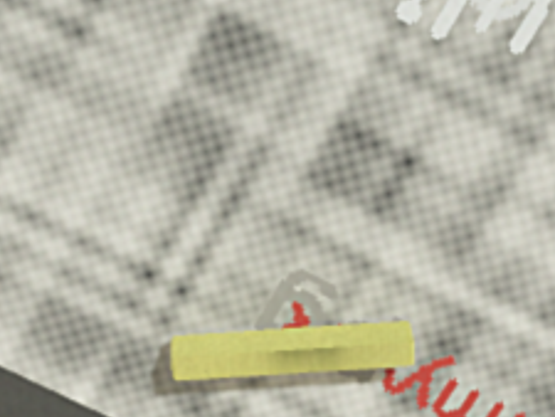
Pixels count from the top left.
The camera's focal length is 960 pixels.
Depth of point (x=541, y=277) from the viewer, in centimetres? 13.6
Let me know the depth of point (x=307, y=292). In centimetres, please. 13.4
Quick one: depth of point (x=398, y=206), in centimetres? 13.1
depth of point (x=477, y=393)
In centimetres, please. 14.1
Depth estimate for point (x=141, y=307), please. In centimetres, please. 13.4
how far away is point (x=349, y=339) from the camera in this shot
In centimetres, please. 13.1
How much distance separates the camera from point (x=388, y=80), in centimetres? 12.5
